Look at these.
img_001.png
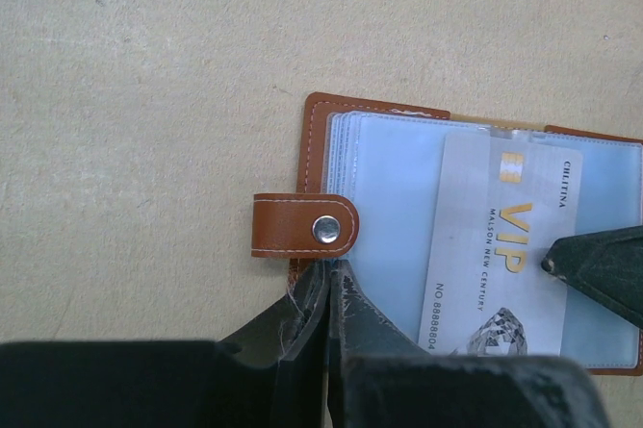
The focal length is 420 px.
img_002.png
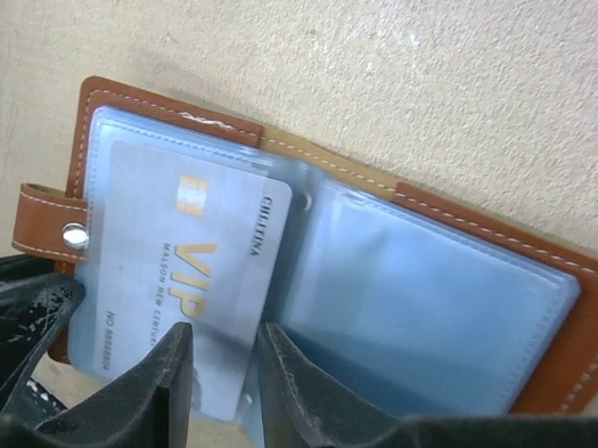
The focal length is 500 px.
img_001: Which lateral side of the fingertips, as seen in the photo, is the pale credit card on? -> right
